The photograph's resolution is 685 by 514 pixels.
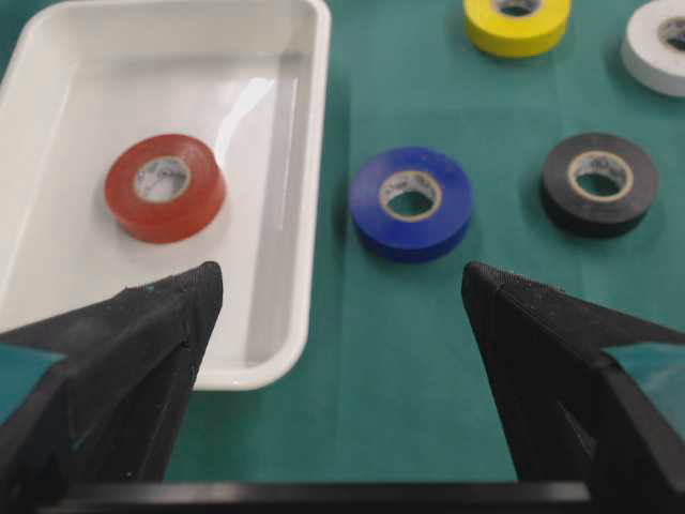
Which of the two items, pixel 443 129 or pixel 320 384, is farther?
pixel 443 129

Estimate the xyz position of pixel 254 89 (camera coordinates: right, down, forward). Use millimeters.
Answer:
(-57, -118, 495)

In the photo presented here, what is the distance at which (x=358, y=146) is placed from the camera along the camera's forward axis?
0.460 m

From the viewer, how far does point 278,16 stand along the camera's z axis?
0.489 metres

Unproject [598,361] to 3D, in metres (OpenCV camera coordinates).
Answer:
(0.038, 0.016, 0.098)

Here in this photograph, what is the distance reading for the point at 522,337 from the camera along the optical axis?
4.85 inches

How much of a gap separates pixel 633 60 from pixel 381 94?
0.172m

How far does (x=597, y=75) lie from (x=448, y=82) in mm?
102

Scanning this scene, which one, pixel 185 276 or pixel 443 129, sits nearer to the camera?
pixel 185 276

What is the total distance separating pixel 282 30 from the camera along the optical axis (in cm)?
49.7

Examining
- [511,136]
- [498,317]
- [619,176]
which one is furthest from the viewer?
[511,136]

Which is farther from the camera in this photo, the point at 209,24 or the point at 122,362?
the point at 209,24

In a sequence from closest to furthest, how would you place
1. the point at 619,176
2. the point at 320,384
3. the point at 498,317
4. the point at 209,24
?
the point at 498,317, the point at 320,384, the point at 619,176, the point at 209,24

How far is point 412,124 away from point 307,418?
0.212 m

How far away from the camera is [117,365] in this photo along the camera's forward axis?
0.354ft

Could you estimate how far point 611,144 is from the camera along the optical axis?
0.419m

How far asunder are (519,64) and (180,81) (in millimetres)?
247

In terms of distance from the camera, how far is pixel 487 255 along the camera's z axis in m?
0.409

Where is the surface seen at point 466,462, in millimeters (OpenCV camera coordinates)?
(68, 109, 350)

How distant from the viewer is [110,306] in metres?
0.126

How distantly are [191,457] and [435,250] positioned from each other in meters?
0.180

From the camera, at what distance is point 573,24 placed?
1.635 feet

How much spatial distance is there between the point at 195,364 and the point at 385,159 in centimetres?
30.0
